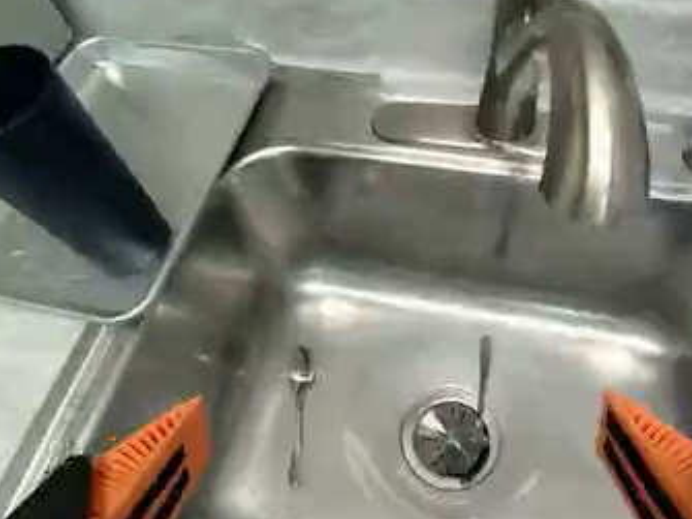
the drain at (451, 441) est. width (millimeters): 104
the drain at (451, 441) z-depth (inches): 22.5
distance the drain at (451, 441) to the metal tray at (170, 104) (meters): 0.484
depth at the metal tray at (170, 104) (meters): 0.529
